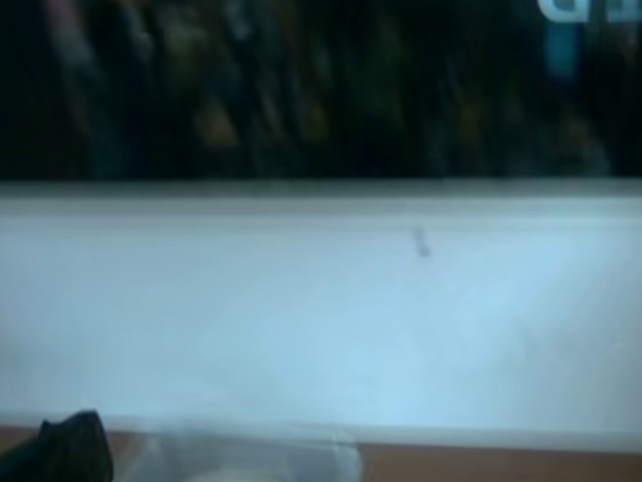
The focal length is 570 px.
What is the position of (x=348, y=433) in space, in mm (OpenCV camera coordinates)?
(45, 307, 905)

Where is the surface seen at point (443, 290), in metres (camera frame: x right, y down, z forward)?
(0.171, 0.069, 0.771)

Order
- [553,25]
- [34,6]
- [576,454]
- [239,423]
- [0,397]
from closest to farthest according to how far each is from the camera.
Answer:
[553,25] < [34,6] < [576,454] < [239,423] < [0,397]

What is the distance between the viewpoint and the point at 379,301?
0.799 m

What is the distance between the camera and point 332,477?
0.721 metres

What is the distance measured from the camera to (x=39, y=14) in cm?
73.3

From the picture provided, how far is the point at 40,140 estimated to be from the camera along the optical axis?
0.806 metres

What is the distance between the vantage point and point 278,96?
2.334 ft

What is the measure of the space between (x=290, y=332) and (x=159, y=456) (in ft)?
0.772

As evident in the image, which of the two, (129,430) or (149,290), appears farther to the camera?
(129,430)

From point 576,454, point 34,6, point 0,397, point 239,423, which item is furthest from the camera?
point 0,397

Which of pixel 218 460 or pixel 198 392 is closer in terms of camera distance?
pixel 218 460

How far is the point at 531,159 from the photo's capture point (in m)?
0.674

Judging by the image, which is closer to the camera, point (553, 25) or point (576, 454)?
point (553, 25)

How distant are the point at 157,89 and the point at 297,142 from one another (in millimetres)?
188

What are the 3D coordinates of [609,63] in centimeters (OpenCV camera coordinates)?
(33.0, -20.3, 61.0)

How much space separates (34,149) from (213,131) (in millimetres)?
262

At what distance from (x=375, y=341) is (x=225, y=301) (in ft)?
0.746

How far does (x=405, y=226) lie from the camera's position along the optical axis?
29.35 inches

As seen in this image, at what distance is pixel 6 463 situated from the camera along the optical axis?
80 millimetres

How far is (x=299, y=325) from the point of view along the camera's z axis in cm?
84.2

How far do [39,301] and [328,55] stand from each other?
1.949 feet

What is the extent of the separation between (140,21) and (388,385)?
1.959ft
